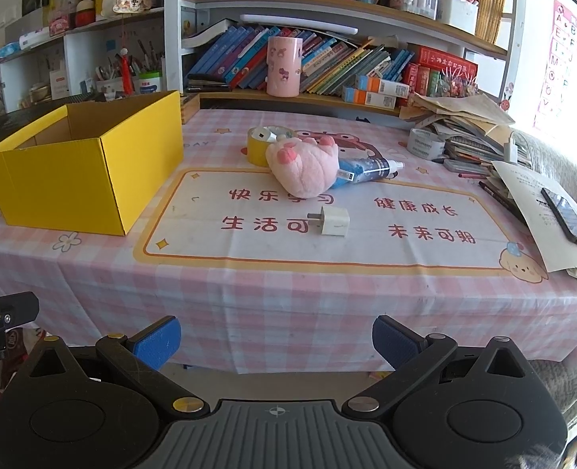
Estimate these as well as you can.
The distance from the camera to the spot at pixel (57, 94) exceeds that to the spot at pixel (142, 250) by 44.0 centimeters.
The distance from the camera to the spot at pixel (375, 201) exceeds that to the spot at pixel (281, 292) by 13.2 centimeters.
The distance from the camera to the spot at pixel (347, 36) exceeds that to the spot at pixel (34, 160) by 45.6 centimeters.
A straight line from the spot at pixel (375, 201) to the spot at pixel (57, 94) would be 108.1 centimeters long.
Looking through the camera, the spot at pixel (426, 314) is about 28.0 centimeters away.
